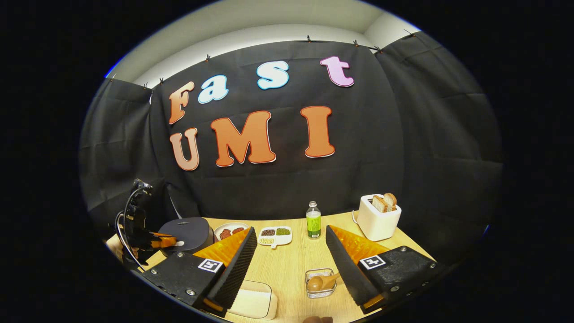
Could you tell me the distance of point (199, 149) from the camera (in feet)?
2.550

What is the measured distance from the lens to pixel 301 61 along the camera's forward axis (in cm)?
65.4

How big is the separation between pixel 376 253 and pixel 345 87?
0.873 meters

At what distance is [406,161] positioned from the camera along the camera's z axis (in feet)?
2.214

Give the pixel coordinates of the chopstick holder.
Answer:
[322,294]

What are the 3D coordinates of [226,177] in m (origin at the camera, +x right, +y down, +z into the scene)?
(-0.369, 0.094, 0.799)

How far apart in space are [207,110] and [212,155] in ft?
1.061

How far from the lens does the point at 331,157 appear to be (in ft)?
2.440

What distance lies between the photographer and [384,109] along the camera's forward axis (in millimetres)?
671

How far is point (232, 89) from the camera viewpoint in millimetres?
704

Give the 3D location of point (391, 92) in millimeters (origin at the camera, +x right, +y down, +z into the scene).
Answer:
(672, -533, 643)

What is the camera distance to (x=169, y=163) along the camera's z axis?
85.0 centimetres

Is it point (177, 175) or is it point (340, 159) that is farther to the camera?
point (177, 175)

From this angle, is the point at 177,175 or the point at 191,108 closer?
the point at 191,108

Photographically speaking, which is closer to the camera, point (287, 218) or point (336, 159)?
point (336, 159)

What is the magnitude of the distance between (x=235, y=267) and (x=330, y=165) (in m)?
0.733

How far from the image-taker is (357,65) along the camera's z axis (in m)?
0.631

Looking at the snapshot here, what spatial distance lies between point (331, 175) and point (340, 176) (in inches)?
2.13
